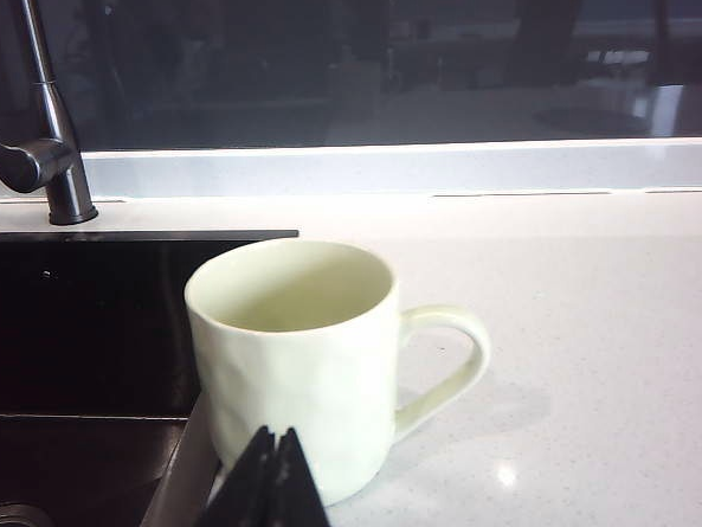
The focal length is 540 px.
measured fingertip distance to the mug seen at column 301, row 357: 0.096 m
